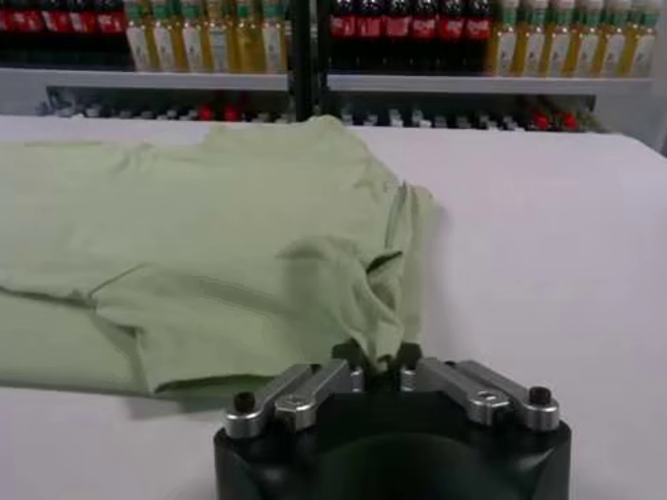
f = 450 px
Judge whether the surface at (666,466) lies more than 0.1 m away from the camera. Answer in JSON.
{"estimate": true}
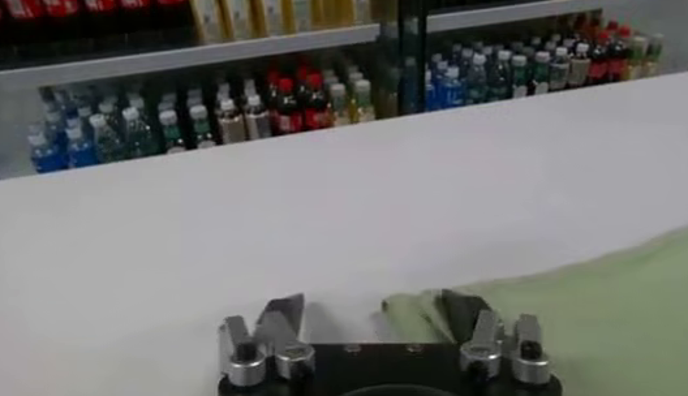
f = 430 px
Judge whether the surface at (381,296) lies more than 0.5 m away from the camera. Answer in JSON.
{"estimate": false}
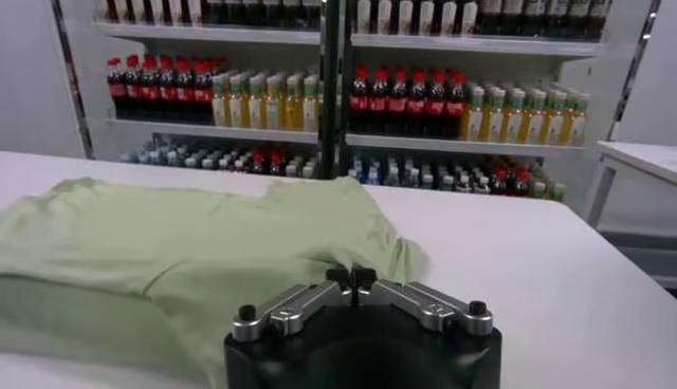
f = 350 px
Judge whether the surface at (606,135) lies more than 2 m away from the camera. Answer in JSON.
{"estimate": false}
